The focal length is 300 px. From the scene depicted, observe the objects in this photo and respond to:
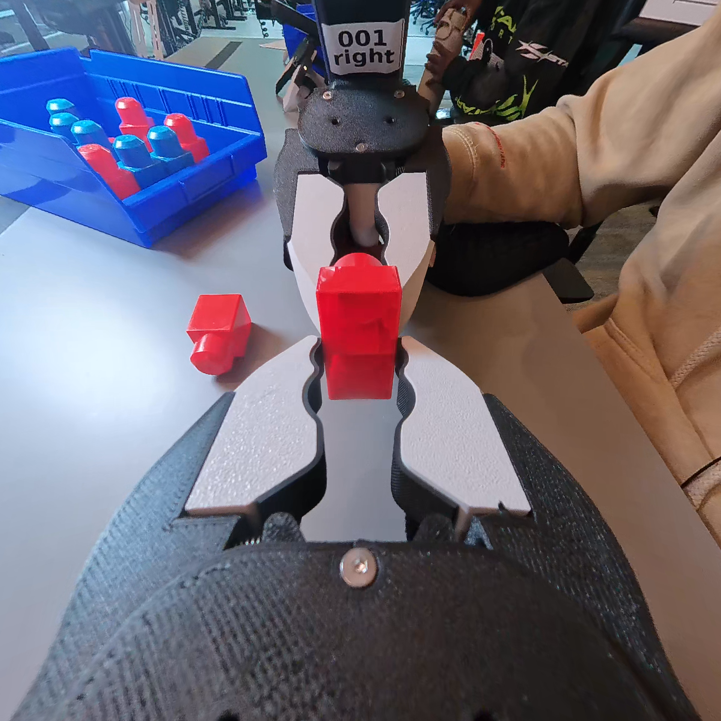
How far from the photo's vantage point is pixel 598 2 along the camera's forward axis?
64.8 cm

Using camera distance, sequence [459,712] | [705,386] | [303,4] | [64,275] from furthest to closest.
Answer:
1. [303,4]
2. [64,275]
3. [705,386]
4. [459,712]

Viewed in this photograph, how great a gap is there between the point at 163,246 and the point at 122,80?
0.29 m

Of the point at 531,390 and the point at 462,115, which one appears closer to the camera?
the point at 531,390

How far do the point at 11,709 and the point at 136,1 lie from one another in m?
1.12

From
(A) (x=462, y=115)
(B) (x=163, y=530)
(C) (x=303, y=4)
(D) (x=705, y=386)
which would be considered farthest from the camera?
(A) (x=462, y=115)

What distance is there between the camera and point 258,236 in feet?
1.10

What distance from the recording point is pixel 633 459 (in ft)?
0.65

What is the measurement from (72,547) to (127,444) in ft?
0.18

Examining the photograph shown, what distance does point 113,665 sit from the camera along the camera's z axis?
4.0 centimetres

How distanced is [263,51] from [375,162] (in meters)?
1.40

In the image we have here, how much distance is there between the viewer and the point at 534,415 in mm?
214

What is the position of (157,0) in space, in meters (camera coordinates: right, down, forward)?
(-2.188, -3.877, 3.255)

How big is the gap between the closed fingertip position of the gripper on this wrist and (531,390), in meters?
0.15

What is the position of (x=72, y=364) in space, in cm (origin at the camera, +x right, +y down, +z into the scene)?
(-21.7, 0.3, 22.8)

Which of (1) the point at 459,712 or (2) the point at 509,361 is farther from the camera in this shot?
(2) the point at 509,361

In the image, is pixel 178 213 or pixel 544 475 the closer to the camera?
pixel 544 475

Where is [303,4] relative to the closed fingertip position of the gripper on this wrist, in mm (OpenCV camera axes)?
(-135, -837, 575)

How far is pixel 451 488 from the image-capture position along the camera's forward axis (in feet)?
0.22

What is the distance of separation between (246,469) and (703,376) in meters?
0.30

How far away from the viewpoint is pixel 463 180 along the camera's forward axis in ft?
0.91

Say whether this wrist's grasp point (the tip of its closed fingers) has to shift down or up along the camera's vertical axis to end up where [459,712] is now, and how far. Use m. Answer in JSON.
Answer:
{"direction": "down", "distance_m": 0.052}

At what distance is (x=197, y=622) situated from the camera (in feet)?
0.14

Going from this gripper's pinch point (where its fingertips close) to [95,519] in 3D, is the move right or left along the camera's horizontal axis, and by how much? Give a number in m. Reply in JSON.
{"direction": "left", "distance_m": 0.147}

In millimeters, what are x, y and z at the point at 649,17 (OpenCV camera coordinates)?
(403, -478, 421)

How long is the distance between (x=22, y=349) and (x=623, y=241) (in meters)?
2.28

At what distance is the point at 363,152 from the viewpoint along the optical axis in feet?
0.53
